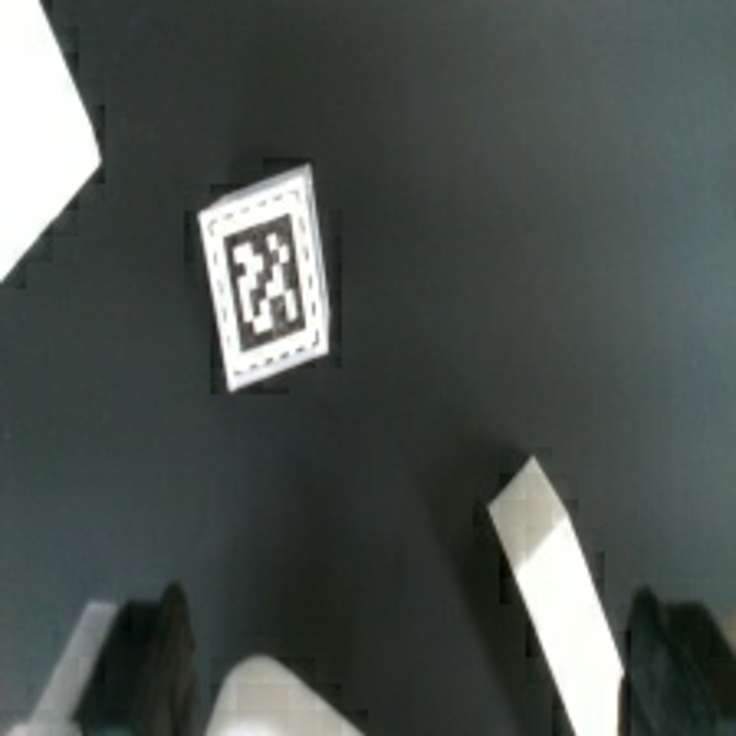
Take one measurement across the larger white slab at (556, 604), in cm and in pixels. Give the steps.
Real span ≈ 2.2 cm
Opposite edges: (529, 615), (593, 590)
Apparent span = √((593 - 529)² + (615 - 590)²) = 69 px
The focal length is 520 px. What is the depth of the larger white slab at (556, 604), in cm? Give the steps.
Distance = focal length × real span / apparent span = 520 × 2.2 / 69 = 16.6 cm
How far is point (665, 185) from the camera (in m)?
0.188
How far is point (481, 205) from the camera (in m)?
0.184
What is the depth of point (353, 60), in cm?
17.5
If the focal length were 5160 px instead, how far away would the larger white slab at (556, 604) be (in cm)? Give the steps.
Distance = focal length × real span / apparent span = 5160 × 2.2 / 69 = 164.5 cm
